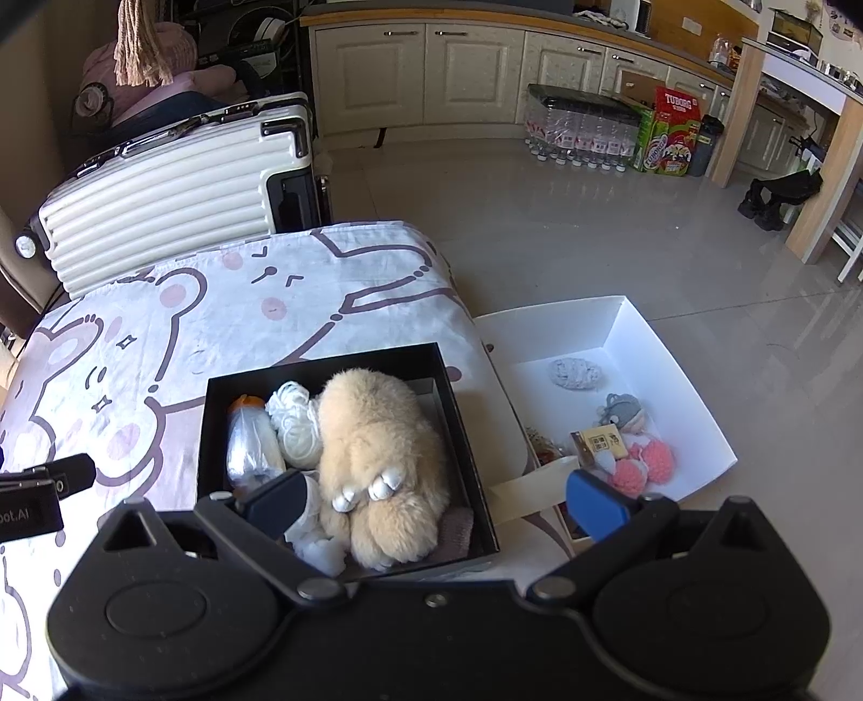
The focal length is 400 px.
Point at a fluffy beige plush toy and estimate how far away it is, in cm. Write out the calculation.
Location: (377, 436)
Endpoints: (319, 472), (446, 465)
Size in the image = √((446 − 319)² + (472 − 465)²) = 127 px
True size ≈ 9.0 cm
Distance = focal length × true size ÷ size in the image = 400 × 9.0 ÷ 127 = 28.3 cm
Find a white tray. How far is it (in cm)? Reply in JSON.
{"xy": [609, 323], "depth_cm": 60.9}
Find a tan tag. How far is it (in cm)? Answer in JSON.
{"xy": [599, 441], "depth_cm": 51.7}
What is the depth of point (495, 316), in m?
0.54
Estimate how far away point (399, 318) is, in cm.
44.0
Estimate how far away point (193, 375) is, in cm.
38.2
